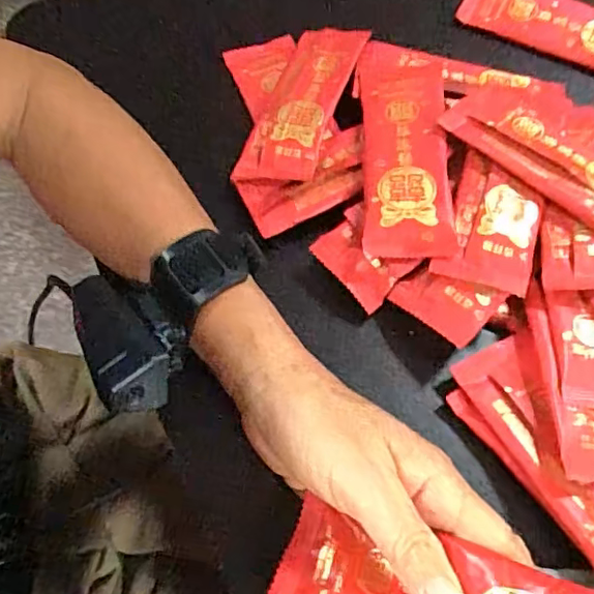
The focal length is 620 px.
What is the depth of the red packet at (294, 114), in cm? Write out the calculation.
Edges: (339, 29), (270, 180)
Physical size ~ 10.3 cm
Size in the image = sqrt((339 - 270)**2 + (180 - 29)**2) = 166 px
Depth = focal length * physical size / size in the image = 620 * 10.3 / 166 = 38.5 cm
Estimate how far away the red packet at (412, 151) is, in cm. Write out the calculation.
Edges: (397, 47), (404, 258)
Physical size ~ 12.1 cm
Size in the image = sqrt((404 - 397)**2 + (258 - 47)**2) = 211 px
Depth = focal length * physical size / size in the image = 620 * 12.1 / 211 = 35.6 cm
